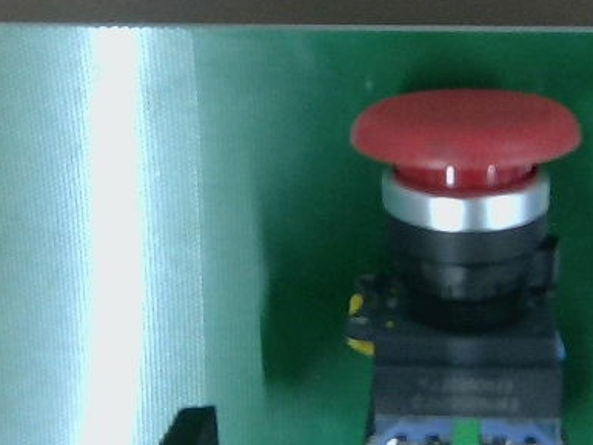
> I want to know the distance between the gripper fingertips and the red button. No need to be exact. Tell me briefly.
The gap is 0.07 m.
